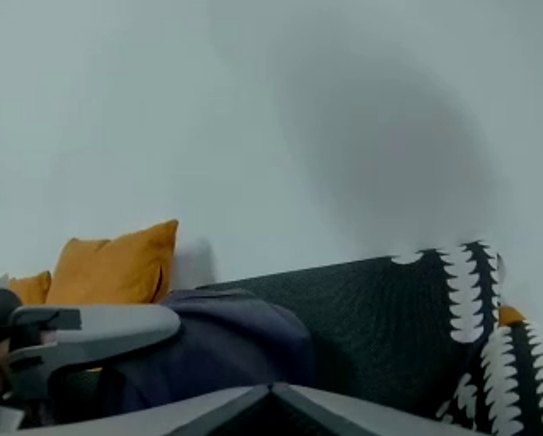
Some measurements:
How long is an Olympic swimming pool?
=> 50 metres
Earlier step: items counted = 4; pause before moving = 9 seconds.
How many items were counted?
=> 4 items
Find the distance between the surface at [133, 43] and the spot @ [218, 331].
=> approximately 54.4 centimetres
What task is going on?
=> The task isn't clear from this photo, which mostly shows a pale wall with cushions and dark fabric below it.
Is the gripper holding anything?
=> I can't see anything clearly held in the gripper.
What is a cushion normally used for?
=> It is used to make sitting or leaning more comfortable.
